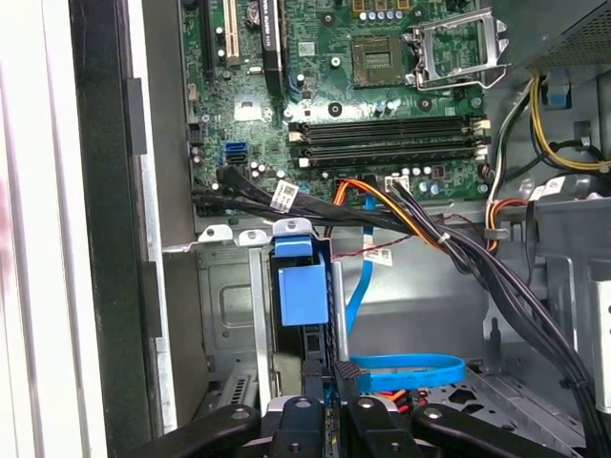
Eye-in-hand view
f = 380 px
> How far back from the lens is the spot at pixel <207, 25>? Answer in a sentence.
It's 29.7 cm away.
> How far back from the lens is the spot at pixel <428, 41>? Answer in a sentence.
It's 30.7 cm away.
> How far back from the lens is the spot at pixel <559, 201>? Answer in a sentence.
It's 23.5 cm away.
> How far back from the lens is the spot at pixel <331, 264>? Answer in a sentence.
It's 18.1 cm away.
